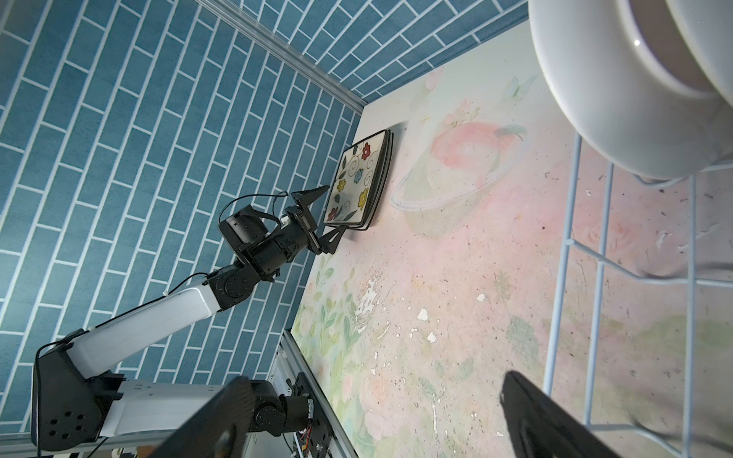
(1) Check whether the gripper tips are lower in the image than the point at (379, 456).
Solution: No.
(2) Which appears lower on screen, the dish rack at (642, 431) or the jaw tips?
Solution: The dish rack at (642, 431).
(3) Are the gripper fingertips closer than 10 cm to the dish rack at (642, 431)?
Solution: No.
